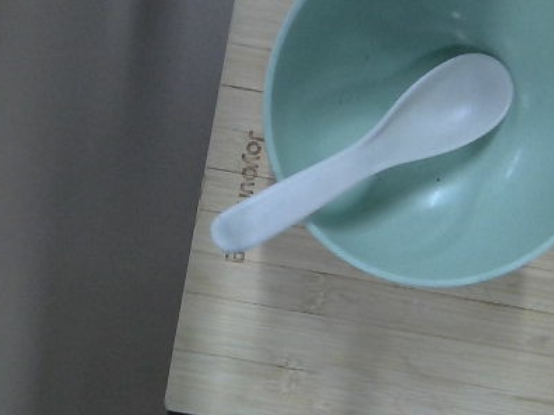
Query: Give the range difference of pixel (25, 334) relative to pixel (329, 7).
Result: Around 108 mm
